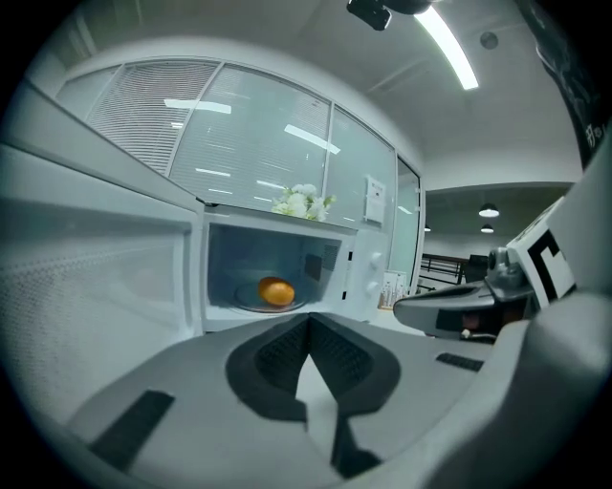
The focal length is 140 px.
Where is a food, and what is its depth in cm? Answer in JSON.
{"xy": [274, 290], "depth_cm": 30.4}
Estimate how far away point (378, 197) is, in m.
1.43
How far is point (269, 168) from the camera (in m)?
0.90
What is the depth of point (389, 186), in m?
1.53
